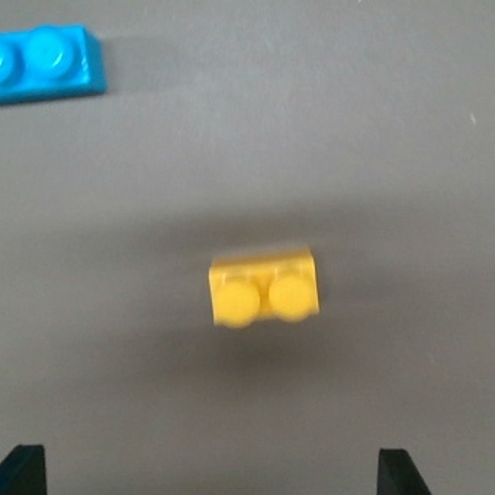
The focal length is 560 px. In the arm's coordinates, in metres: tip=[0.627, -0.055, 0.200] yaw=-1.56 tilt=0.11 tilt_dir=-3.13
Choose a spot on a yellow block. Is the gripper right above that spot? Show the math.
Yellow block: at (256, 288)
Where the gripper would land: (231, 299)
Offset right in the image: about 0.014 m
Offset up in the image: about 0.006 m
Image right, in the arm's axes = (cos(yaw), sin(yaw)) = (cos(-1.56), sin(-1.56)) = (0.011, -1.000)
Image up, in the arm's axes = (-sin(yaw), cos(yaw)) = (1.000, 0.011)
Move = offset right * image right + offset up * image up = 0.014 * (0.011, -1.000) + 0.006 * (1.000, 0.011) = (0.006, -0.014) m
Goal = tip + move = (0.627, -0.055) + (0.006, -0.014) = (0.633, -0.069) m
Distance to move = sqrt(0.006^2 + (-0.014)^2) = 0.015 m
Lined up (within 0.02 m)? 0.015 < 0.02, so yes
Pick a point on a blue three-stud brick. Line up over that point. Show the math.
Blue three-stud brick: at (44, 63)
Where the gripper would land: (231, 299)
Offset right in the image: about -0.095 m
Offset up in the image: about 0.131 m
Image right, in the arm's axes = (cos(yaw), sin(yaw)) = (cos(-1.56), sin(-1.56)) = (0.011, -1.000)
Image up, in the arm's axes = (-sin(yaw), cos(yaw)) = (1.000, 0.011)
Move = offset right * image right + offset up * image up = -0.095 * (0.011, -1.000) + 0.131 * (1.000, 0.011) = (0.130, 0.096) m
Goal = tip + move = (0.627, -0.055) + (0.130, 0.096) = (0.757, 0.041) m
Distance to move = sqrt(0.130^2 + 0.096^2) = 0.162 m
Lined up before moving (within 0.02 m)? 0.162 >= 0.02, so no
